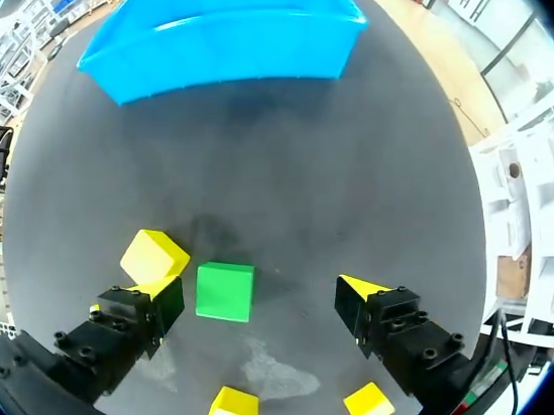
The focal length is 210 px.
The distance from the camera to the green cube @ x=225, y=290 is 4.2 inches.
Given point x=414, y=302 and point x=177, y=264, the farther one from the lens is point x=177, y=264.
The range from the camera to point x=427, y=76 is 6.9 inches.
